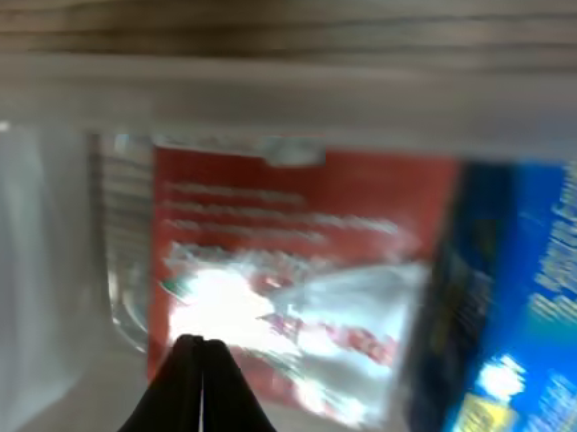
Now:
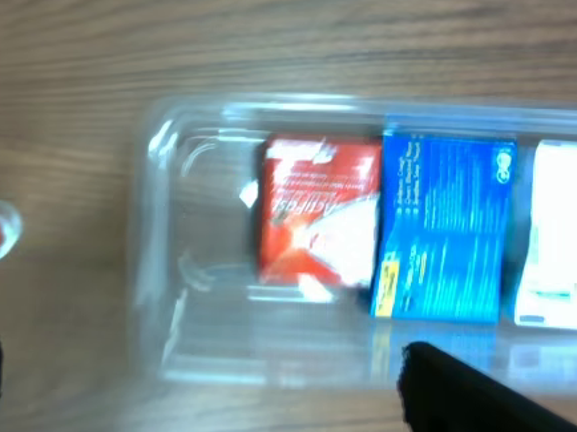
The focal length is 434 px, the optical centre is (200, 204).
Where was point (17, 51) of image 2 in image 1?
out of view
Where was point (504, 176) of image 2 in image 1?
out of view
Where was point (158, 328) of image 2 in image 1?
hidden
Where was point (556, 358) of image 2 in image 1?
out of view
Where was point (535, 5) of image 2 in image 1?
out of view
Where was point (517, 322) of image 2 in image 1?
out of view
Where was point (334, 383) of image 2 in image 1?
out of view
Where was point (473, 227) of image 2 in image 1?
out of view
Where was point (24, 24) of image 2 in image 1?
out of view
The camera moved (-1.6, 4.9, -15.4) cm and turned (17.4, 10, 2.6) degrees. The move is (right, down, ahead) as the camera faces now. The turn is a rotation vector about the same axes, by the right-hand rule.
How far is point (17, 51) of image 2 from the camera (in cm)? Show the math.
Match in image 1: out of view, so can't triangulate
Depth: about 28.6 cm
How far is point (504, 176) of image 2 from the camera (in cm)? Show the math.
Match in image 1: out of view, so can't triangulate
Depth: about 25.3 cm
